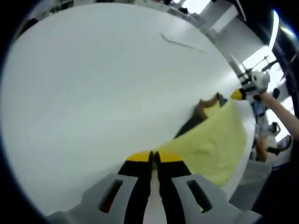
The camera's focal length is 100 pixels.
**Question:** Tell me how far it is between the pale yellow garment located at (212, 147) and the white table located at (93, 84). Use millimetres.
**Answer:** 238 millimetres.

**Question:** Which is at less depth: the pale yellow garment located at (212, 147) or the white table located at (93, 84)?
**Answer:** The white table.

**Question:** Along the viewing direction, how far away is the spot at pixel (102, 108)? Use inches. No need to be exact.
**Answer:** 5 inches.

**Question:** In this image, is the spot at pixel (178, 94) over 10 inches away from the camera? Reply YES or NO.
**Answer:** NO.

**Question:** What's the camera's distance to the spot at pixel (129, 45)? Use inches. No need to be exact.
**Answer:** 7 inches.

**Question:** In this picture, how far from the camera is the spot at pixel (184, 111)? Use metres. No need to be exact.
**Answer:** 0.18 metres.

